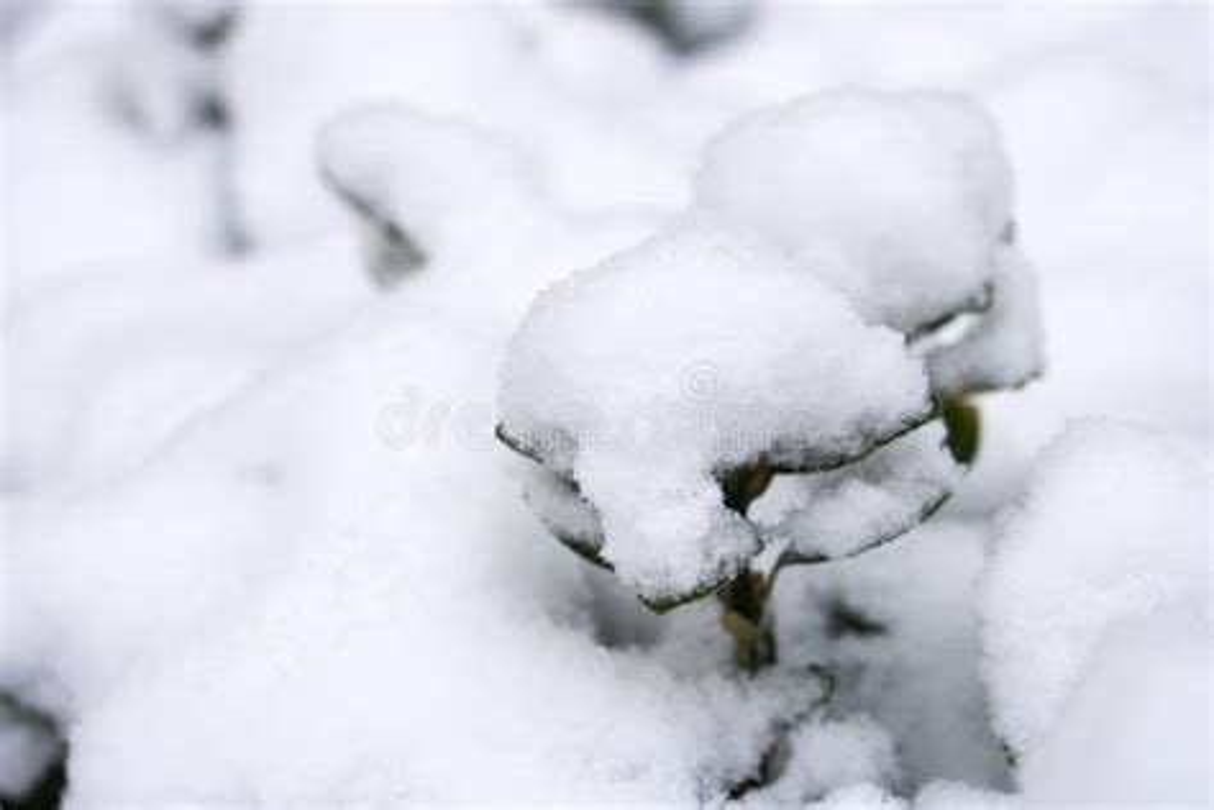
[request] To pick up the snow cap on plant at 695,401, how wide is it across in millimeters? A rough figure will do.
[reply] roughly 54 millimeters
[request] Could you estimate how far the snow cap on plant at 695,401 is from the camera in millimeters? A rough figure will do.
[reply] roughly 281 millimeters
